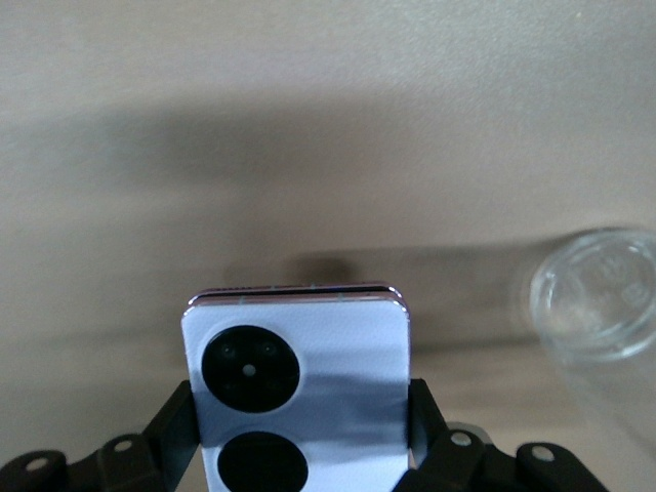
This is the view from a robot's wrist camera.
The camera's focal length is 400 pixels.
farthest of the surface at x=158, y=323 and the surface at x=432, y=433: The surface at x=158, y=323.
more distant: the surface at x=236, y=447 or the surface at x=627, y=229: The surface at x=627, y=229.
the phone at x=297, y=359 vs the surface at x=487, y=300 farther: The surface at x=487, y=300.
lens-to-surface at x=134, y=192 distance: 16.3 centimetres.
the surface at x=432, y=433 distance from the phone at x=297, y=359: 4.5 centimetres.
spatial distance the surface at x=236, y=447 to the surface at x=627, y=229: 17.0 centimetres.
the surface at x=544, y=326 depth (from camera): 17.5 centimetres.
